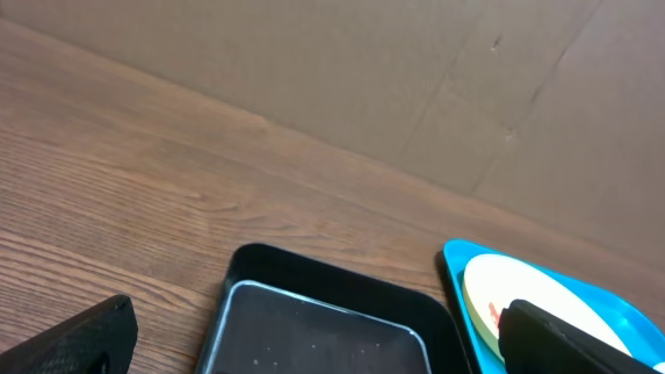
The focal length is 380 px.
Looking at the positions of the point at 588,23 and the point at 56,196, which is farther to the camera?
the point at 588,23

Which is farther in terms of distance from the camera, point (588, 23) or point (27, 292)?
point (588, 23)

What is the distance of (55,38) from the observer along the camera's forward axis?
21.63 inches

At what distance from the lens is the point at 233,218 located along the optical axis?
0.38 metres

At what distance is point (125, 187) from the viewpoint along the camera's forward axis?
350 millimetres

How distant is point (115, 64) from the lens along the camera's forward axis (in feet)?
1.83

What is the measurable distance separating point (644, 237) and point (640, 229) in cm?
2.3

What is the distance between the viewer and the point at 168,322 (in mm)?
259

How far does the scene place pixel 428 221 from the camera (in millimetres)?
531

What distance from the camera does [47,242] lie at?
27.1cm

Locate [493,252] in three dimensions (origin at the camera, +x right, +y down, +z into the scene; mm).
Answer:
(208, 85, 495)

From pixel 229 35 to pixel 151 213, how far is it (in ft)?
1.09

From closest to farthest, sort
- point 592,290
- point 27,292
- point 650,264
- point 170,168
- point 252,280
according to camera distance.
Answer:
point 27,292 < point 252,280 < point 170,168 < point 592,290 < point 650,264

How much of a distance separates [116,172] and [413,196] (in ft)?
1.31

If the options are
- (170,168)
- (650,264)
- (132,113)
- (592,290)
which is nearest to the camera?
(170,168)

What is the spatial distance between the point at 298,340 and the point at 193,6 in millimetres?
489

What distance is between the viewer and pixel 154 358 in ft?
0.77

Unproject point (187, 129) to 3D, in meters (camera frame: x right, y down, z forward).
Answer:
(-0.189, -0.075, 0.483)

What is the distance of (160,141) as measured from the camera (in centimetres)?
43.6

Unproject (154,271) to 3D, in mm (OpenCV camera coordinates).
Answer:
(-138, 65, 288)

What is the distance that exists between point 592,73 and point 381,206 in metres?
0.38

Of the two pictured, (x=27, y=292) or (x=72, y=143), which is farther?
(x=72, y=143)

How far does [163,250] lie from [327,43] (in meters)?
0.39
